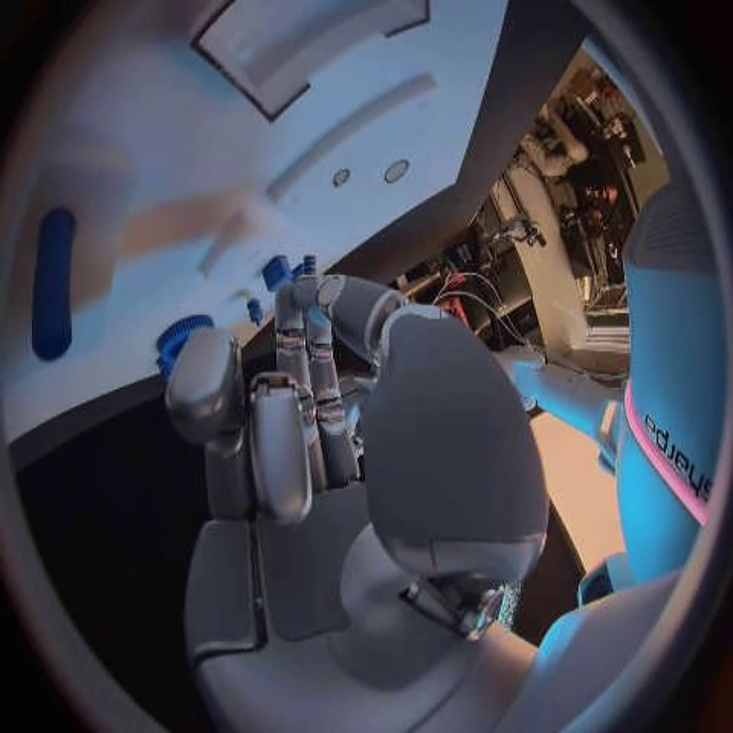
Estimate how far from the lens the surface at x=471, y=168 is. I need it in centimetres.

Around 19.0 cm

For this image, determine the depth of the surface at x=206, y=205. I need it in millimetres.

Around 78 mm

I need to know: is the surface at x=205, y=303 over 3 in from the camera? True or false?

True

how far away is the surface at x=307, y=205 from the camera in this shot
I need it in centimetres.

Around 12.6 cm

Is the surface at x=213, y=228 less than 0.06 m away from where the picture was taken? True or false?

False

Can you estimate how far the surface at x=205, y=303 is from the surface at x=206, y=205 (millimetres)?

Around 95 mm

